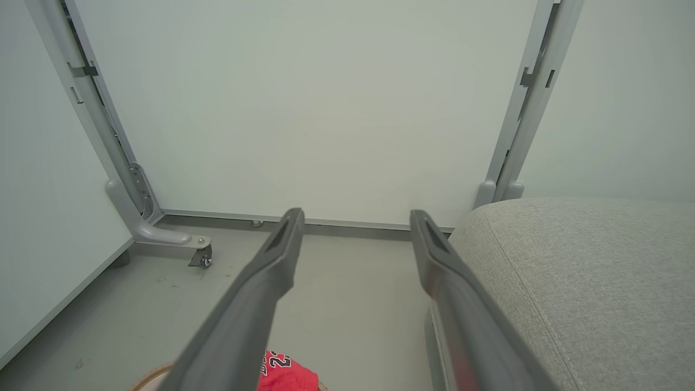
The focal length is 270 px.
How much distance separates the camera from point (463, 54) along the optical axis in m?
0.546

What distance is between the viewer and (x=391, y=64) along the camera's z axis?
1.864ft

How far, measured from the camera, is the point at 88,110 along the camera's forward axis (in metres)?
0.625

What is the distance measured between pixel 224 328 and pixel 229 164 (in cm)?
74.5

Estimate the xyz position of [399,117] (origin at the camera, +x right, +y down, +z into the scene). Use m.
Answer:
(0.125, -0.184, 0.627)

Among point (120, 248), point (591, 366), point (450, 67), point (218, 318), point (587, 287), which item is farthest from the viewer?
point (120, 248)

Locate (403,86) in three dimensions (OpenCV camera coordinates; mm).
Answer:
(125, -243, 589)

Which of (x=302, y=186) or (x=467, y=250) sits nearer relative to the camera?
(x=467, y=250)

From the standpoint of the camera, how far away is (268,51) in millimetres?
573

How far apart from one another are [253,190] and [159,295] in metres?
0.357

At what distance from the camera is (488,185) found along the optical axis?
684mm

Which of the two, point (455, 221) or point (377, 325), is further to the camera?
point (455, 221)

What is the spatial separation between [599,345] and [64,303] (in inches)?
35.74

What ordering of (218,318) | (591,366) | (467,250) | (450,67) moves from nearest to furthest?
(218,318) → (591,366) → (467,250) → (450,67)

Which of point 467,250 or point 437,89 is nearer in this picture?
point 467,250

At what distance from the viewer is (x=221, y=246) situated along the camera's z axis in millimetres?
823

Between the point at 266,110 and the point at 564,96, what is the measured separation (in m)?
0.676

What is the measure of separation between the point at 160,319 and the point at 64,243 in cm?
26.3

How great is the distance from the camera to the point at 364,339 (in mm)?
579

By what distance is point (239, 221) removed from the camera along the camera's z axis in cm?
93.4

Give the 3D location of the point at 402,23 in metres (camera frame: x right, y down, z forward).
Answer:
(0.110, -0.343, 0.522)

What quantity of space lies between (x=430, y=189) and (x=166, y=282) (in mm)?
752

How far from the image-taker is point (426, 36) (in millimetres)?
533
